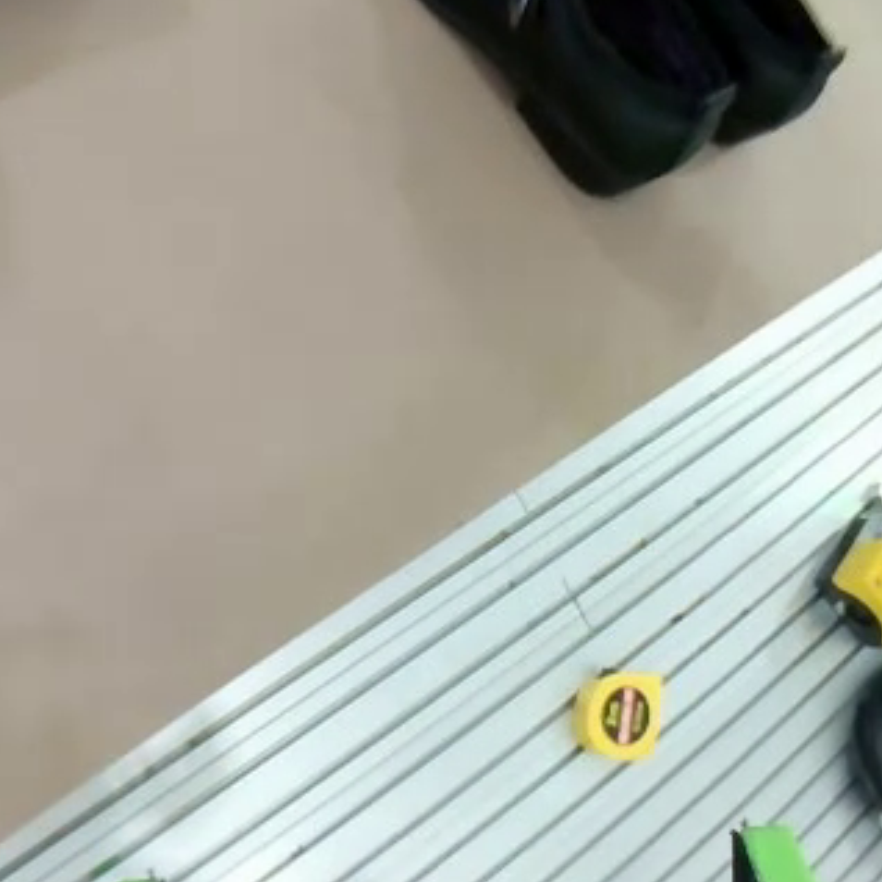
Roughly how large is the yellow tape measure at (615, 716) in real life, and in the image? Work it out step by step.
True span ≈ 5.7 cm
Edges: (615, 672), (615, 758)
Span in the image = 758 - 672 = 86 px
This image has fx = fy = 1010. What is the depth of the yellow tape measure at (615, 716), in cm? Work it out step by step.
Depth = focal length · true span / span in the image = 1010 · 5.7 / 86 = 66.9 cm
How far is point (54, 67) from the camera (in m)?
0.407
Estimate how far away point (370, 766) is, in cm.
61.1
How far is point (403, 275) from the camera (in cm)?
47.8
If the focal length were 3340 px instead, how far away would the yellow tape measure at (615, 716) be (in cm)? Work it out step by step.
Depth = focal length · true span / span in the image = 3340 · 5.7 / 86 = 221.4 cm
